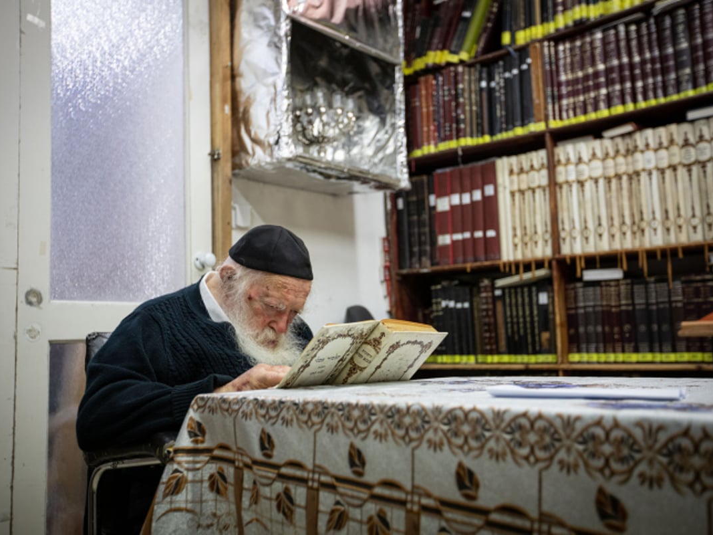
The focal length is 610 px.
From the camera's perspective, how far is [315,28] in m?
2.54

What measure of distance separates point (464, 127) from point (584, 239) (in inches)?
31.6

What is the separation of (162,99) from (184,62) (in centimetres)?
22

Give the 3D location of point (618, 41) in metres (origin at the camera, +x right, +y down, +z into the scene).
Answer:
(1.10, -0.95, 2.61)

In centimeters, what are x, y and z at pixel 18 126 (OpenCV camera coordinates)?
(-111, -47, 198)

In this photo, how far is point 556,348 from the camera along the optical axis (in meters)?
2.68

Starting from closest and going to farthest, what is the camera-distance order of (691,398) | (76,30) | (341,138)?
(691,398), (76,30), (341,138)

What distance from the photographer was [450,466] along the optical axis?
762mm

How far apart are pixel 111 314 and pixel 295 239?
3.09ft

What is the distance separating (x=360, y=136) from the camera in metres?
2.93

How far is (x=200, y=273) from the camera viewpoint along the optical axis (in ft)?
8.32

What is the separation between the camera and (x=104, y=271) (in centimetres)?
223

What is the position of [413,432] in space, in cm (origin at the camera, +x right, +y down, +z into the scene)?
(7, 21, 80)

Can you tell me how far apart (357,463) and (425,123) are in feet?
8.26

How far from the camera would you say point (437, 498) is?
30.3 inches

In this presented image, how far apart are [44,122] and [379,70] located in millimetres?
1612

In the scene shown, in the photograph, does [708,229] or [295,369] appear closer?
[295,369]

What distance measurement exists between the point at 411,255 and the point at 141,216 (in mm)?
1375

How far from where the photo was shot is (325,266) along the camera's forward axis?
10.2 ft

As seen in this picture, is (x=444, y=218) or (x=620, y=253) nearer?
(x=620, y=253)

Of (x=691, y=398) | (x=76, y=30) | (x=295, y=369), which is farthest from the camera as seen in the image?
(x=76, y=30)

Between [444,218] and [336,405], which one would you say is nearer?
[336,405]

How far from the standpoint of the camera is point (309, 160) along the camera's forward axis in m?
2.52
